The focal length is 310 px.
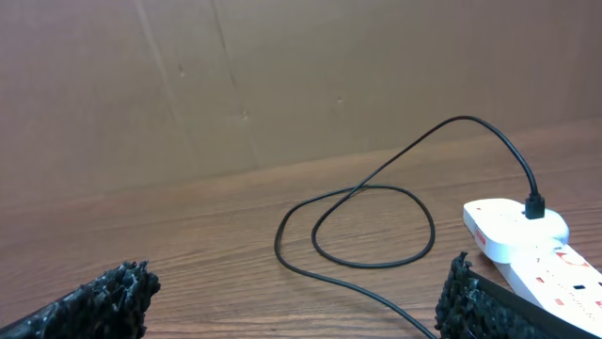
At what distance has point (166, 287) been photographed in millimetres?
382

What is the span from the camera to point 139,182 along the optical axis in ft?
2.31

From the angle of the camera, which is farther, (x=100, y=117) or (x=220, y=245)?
(x=100, y=117)

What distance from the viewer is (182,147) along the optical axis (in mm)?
660

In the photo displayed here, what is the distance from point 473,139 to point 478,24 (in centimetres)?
20.1

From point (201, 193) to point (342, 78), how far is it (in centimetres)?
35.4

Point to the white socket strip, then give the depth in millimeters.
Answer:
(527,234), 267 millimeters

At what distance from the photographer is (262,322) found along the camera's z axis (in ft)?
1.01

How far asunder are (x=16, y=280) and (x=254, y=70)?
51.6cm

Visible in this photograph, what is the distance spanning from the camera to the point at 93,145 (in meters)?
0.68

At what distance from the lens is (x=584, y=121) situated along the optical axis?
543 mm

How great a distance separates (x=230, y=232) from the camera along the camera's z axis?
465 mm

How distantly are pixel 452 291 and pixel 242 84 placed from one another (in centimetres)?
56.4

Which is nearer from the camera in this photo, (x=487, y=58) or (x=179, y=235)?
(x=179, y=235)

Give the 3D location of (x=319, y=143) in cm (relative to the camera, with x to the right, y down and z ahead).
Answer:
(4.3, -5.1, 63.1)

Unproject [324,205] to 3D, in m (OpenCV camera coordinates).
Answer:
(0.040, 0.058, 0.476)

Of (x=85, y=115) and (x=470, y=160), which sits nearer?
(x=470, y=160)

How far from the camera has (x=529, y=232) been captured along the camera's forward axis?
268mm
